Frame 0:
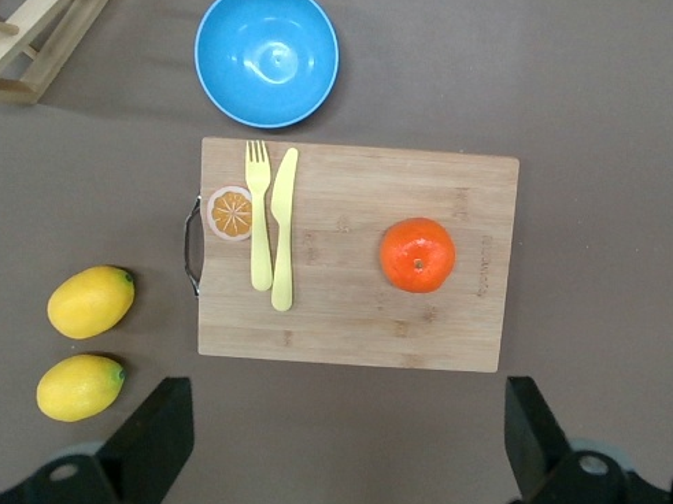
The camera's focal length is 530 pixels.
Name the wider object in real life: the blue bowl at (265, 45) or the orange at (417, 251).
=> The blue bowl.
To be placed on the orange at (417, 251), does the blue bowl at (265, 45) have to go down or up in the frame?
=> Down.
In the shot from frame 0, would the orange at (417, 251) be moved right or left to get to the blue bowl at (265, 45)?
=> Left.
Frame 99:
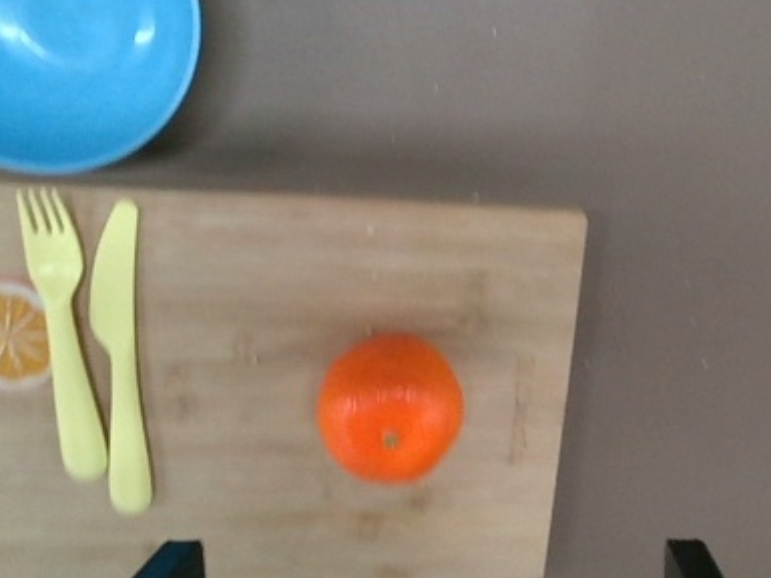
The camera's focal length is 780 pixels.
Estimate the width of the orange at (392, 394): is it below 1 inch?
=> Nope.
